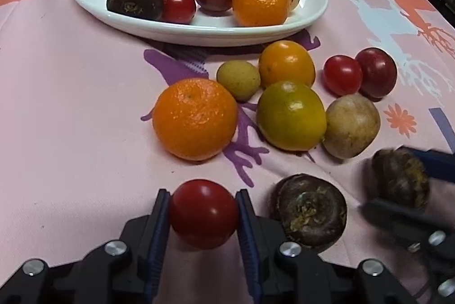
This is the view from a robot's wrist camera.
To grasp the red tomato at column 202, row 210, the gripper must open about 0.03 metres.
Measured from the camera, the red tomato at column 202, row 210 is 0.10 metres away.
